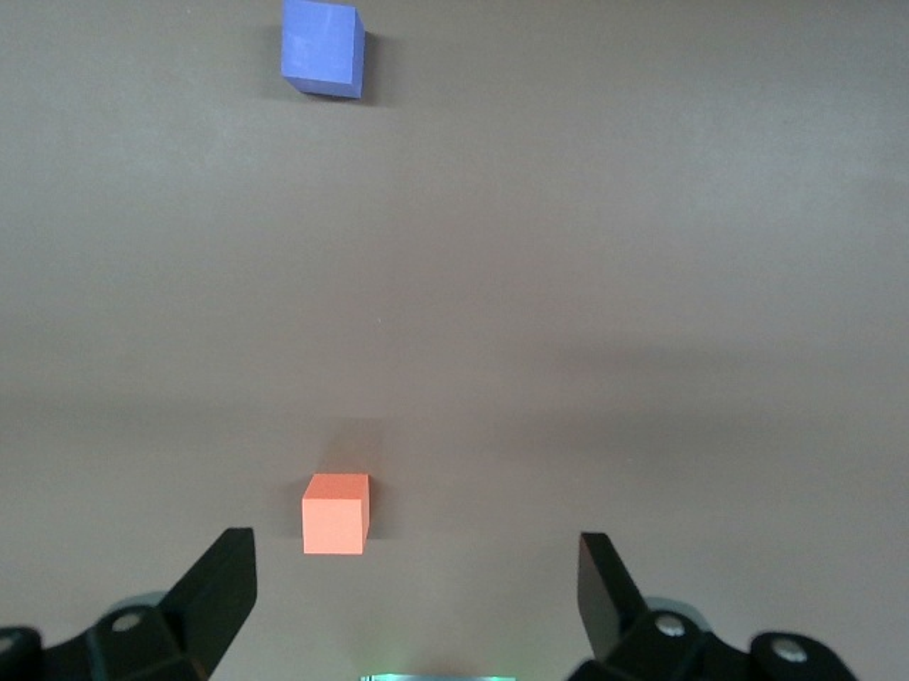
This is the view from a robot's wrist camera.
From the wrist cam's point of view, where is the blue block at (x=323, y=36) relative to the gripper's aim, horizontally and vertically? Give it in cm. left 9.8, then up 28.0
Is the separation between the orange block at (x=335, y=500) and the tool tip below 73 cm? Return a boolean. True
